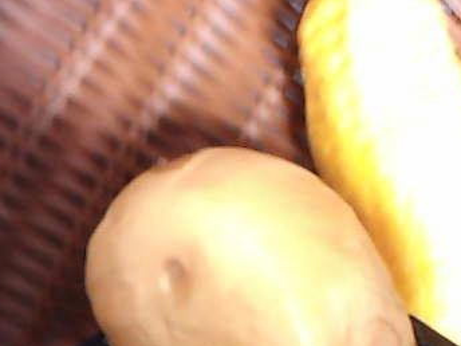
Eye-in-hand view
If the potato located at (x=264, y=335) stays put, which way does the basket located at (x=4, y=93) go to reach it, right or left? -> right
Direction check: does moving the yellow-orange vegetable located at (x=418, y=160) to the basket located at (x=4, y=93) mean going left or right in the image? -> left
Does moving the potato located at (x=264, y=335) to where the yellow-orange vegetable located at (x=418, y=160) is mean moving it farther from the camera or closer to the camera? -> farther
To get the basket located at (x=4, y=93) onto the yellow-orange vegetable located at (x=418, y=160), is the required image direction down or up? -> down
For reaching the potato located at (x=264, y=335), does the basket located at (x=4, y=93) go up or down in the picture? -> down
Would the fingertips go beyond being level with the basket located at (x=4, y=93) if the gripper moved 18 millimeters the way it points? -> no
